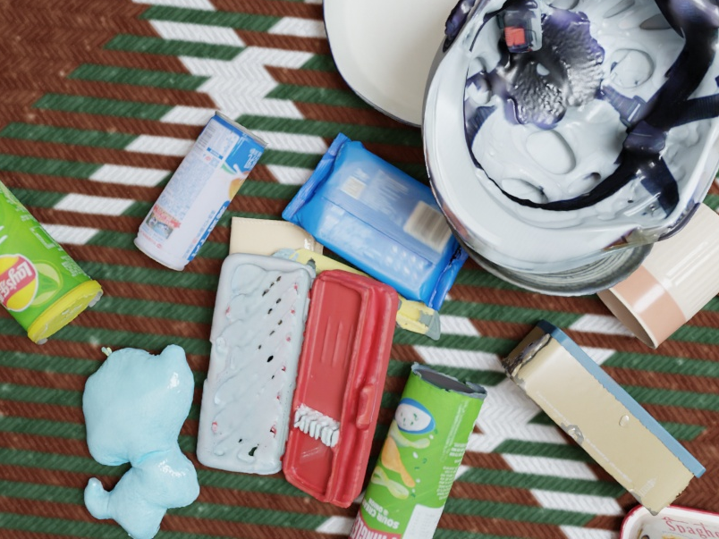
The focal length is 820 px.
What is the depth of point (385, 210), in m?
0.68
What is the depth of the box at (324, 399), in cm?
70.0
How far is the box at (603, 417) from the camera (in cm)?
69.0
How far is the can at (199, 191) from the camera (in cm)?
70.8
